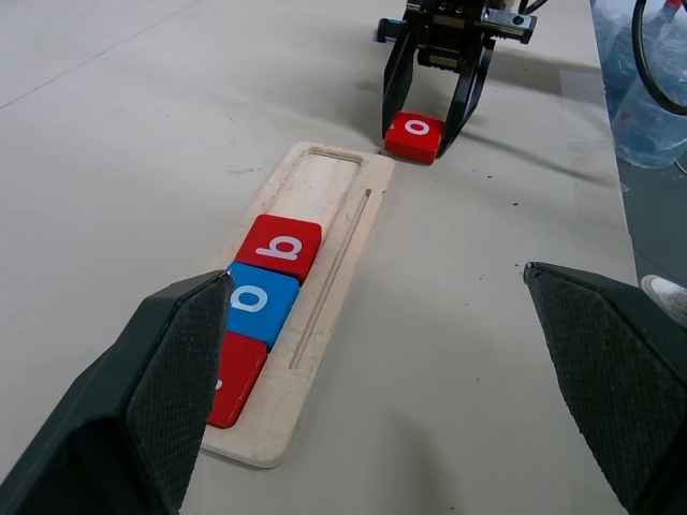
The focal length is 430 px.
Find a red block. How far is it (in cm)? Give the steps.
Location: (282, 246)
Opposite edges: (248, 233), (315, 256)
Size in the image = √((315 − 248)² + (256 − 233)²) = 71 px
True size ≈ 3.2 cm
Distance = focal length × true size / size in the image = 430 × 3.2 / 71 = 19.4 cm
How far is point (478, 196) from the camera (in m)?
0.227
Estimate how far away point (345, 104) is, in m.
0.289
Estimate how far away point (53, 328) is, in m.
0.165
